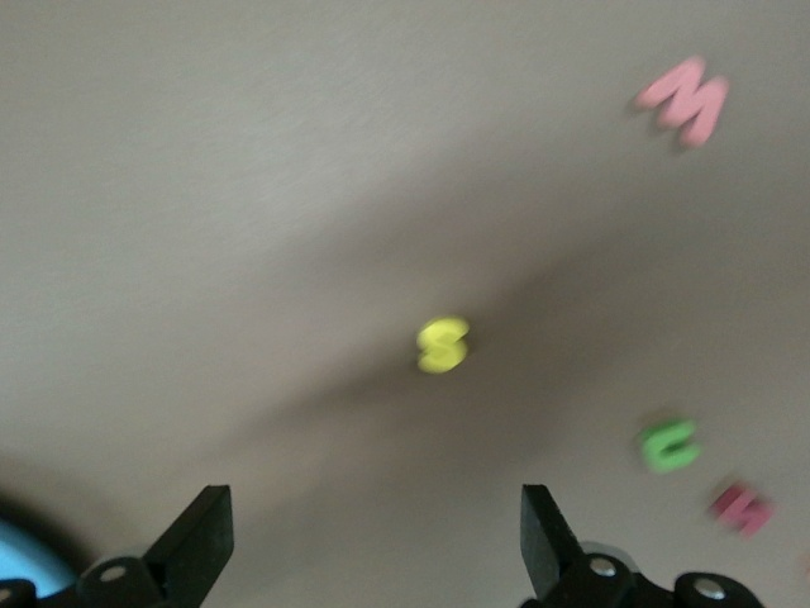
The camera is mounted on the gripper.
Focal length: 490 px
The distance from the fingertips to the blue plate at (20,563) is 0.203 meters.
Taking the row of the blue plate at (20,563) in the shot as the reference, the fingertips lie above it.
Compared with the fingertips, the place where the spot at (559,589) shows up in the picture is lower.
